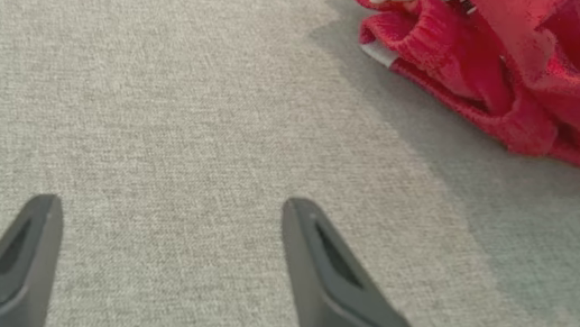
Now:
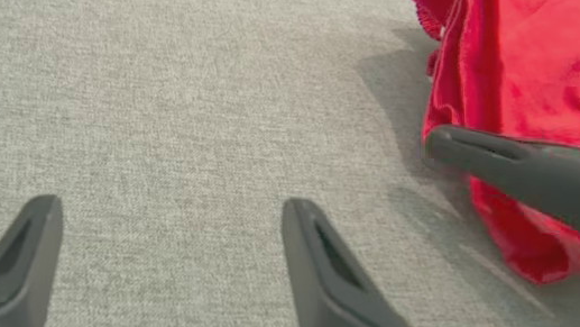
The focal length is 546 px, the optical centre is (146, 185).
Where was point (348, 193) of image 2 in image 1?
[280, 169]
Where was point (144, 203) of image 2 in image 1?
[70, 197]
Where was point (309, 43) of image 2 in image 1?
[240, 20]
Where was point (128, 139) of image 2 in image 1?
[53, 133]
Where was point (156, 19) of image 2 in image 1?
[82, 7]
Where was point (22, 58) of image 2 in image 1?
out of view
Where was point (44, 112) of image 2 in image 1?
out of view
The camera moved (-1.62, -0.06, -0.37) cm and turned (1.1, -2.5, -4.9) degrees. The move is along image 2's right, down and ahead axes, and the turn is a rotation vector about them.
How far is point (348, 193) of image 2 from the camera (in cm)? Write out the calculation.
In image 1: (280, 169)
Lens distortion: small
Corrected for the turn = (280, 169) rotated by (-1.1, 2.5, 4.9) degrees = (306, 192)
Disparity in x = 306 - 348 = -42 px
Pixels from centre = 306 - 146 = 160 px
Depth = (focal length * move right - pixels from centre * move ahead) / disparity = (546 * (-1.62) - 160 * (-0.37)) / (-42) = (-884.52 - (-59.2)) / (-42) = -825.32 / (-42) = 19.7 cm
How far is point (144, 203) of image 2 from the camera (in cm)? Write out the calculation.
In image 1: (70, 197)
Lens distortion: small
Corrected for the turn = (70, 197) rotated by (-1.1, 2.5, 4.9) degrees = (93, 202)
Disparity in x = 93 - 144 = -51 px
Pixels from centre = 93 - 146 = -53 px
Depth = (focal length * move right - pixels from centre * move ahead) / disparity = (546 * (-1.62) - (-53) * (-0.37)) / (-51) = (-884.52 - 19.61) / (-51) = -904.13 / (-51) = 17.7 cm
